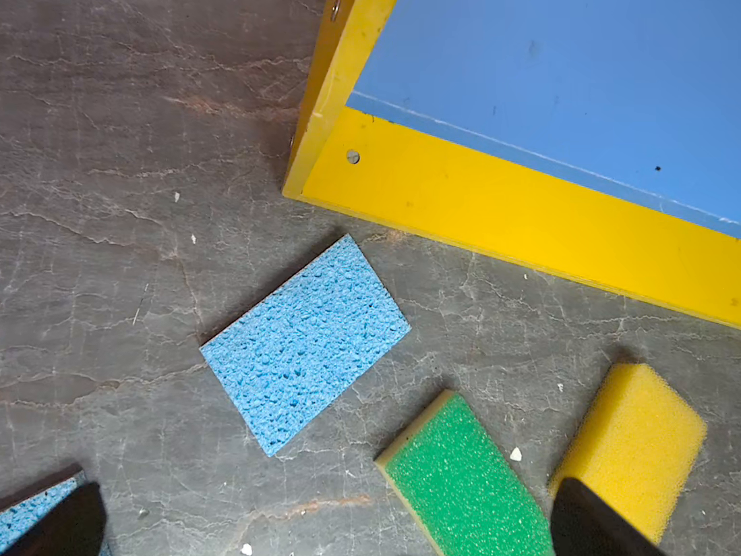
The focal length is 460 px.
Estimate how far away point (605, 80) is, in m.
0.22
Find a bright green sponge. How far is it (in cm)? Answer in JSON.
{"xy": [478, 513], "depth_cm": 28.9}
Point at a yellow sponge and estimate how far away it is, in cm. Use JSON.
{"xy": [636, 445], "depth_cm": 31.6}
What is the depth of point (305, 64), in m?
0.34
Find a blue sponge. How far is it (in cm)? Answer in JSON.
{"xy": [289, 355], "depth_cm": 29.0}
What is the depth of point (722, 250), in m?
0.38
